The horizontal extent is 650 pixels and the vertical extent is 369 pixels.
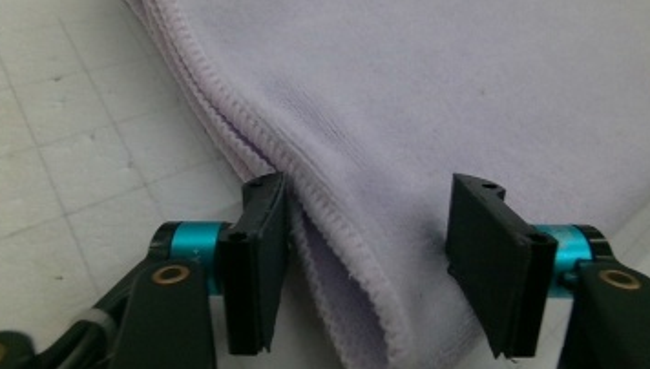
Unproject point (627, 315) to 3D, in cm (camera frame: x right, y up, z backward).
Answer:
(4.5, -1.9, -5.8)

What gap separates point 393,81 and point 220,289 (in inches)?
3.66

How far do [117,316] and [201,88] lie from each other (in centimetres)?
5.8

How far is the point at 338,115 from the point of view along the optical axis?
114 millimetres

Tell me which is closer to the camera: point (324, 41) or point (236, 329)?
point (236, 329)

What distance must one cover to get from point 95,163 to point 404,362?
0.312 feet

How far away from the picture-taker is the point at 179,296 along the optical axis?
0.061 meters

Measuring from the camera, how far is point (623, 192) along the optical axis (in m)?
0.146

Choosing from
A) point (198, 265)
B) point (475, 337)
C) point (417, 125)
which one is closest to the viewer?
point (198, 265)

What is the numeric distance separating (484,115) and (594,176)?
45 mm

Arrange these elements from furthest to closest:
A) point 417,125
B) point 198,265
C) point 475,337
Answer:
1. point 417,125
2. point 475,337
3. point 198,265

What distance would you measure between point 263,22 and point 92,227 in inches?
3.16

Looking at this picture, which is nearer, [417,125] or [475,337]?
[475,337]

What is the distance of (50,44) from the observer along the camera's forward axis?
0.424 ft

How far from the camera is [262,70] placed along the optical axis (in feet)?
0.381

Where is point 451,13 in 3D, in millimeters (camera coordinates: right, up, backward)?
(55, 74, -171)

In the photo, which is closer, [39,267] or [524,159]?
[39,267]

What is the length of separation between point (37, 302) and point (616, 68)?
24.5 cm

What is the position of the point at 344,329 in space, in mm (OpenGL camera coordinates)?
(4, -30, -83)

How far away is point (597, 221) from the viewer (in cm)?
12.5

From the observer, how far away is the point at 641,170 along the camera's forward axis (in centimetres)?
15.5

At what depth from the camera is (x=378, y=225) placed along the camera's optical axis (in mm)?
95

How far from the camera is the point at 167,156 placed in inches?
4.61
